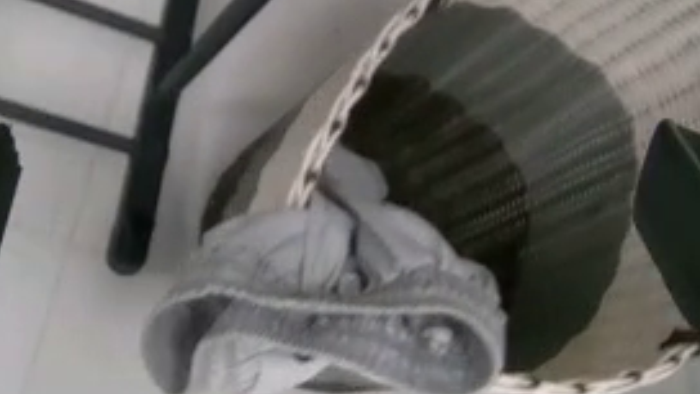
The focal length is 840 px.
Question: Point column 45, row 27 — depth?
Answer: It's roughly 89.5 cm from the lens.

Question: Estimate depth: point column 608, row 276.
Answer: It's 79.8 cm away.

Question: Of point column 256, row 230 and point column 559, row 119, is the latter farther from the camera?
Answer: Yes.

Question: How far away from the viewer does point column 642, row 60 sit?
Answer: I'd estimate 85.3 cm.

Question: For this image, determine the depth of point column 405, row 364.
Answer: About 47.8 cm from the camera.

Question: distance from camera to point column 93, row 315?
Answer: I'd estimate 86.4 cm.

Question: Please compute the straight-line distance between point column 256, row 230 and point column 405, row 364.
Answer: My estimate is 11.6 cm.

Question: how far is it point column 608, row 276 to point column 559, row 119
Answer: About 21.2 cm apart.

